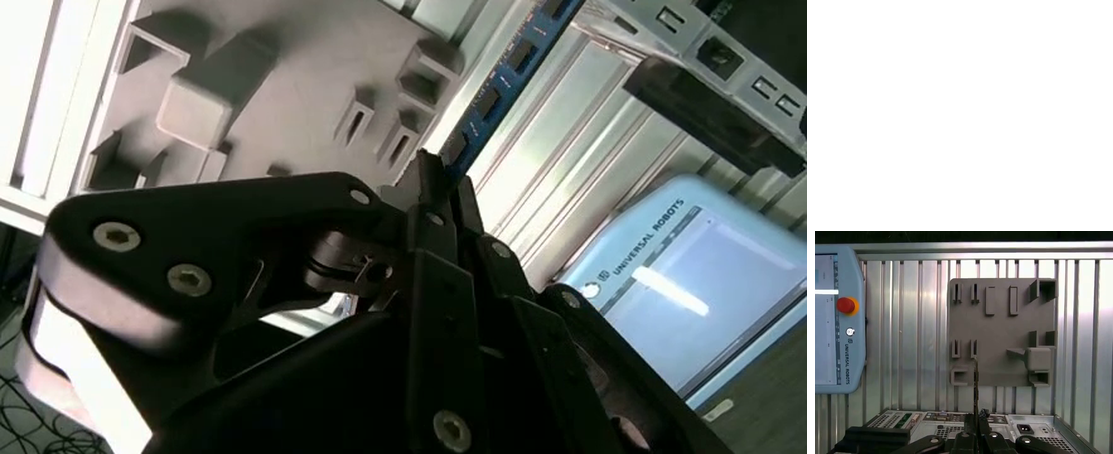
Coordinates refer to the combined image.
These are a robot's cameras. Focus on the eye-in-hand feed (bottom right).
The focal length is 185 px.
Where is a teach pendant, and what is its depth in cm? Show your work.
Location: (838, 324)
Edge pixels: (840, 245), (840, 393)
Apparent size = 393 - 245 = 148 px
Actual size ≈ 28.9 cm
Distance = focal length × actual size / apparent size = 185 × 28.9 / 148 = 36.1 cm
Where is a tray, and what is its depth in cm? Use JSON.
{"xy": [1001, 324], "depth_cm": 36.7}
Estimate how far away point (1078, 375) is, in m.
0.37
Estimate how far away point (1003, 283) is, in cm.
36.4
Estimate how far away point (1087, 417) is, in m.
0.37
